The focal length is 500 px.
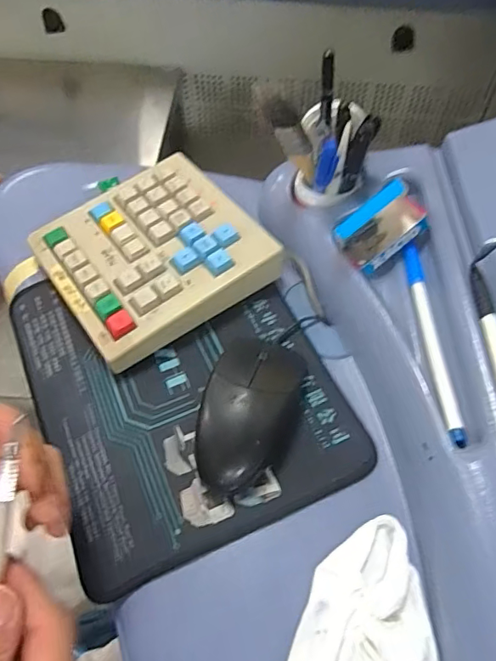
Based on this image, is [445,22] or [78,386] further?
[445,22]

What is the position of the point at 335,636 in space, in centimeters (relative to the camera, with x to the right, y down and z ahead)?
(4.7, 16.5, 26.8)

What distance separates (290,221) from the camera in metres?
0.427

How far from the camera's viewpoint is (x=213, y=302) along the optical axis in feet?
1.248

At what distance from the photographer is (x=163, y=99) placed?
772mm

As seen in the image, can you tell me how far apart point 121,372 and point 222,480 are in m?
0.114

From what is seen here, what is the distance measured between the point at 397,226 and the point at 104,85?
629 mm

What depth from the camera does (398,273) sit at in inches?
14.33

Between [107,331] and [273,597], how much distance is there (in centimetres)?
20.7

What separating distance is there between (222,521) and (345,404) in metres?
0.116

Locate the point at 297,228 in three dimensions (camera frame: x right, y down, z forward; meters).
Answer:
(0.042, -0.085, 0.419)

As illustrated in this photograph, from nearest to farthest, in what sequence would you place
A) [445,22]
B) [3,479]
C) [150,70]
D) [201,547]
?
[3,479] → [201,547] → [445,22] → [150,70]

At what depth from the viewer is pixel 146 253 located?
1.304 ft

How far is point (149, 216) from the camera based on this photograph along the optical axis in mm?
415

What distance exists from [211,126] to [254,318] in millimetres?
625

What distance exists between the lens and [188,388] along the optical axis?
1.182 feet

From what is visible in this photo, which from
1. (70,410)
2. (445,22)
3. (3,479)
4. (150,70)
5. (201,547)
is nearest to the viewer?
(3,479)

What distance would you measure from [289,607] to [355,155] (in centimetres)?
31.4

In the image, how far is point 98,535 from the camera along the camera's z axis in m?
0.312

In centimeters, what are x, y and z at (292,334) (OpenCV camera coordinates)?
(3.4, 0.3, 38.1)

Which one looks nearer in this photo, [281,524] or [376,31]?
[281,524]

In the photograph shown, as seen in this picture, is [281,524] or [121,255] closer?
[281,524]

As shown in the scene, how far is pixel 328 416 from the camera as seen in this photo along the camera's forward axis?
13.61 inches
